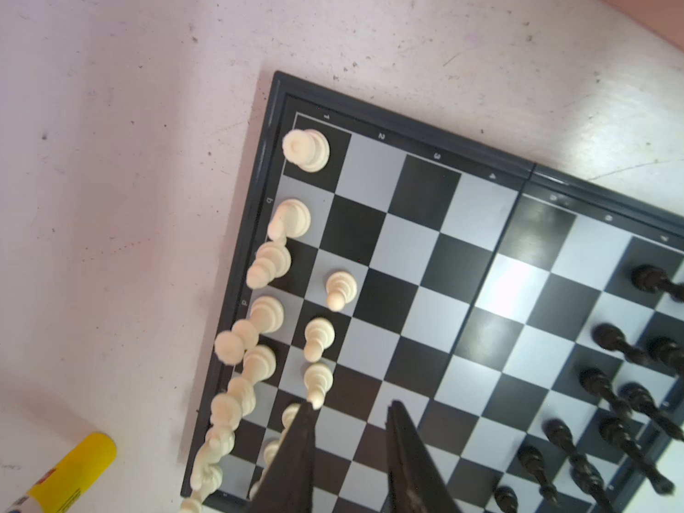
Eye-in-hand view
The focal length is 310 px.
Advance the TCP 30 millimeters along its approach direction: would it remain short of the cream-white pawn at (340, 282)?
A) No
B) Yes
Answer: B
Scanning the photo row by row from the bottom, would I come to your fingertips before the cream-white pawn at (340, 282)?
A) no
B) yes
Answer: B
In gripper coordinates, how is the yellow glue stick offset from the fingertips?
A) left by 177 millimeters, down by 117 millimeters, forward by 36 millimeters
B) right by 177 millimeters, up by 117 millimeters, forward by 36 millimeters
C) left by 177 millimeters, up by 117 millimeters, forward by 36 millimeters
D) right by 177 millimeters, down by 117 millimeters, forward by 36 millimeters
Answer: A
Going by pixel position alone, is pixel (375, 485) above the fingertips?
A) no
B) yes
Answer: A
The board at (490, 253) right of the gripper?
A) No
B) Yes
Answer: B
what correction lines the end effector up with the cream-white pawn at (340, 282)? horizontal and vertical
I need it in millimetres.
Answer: left by 2 millimeters, up by 6 millimeters
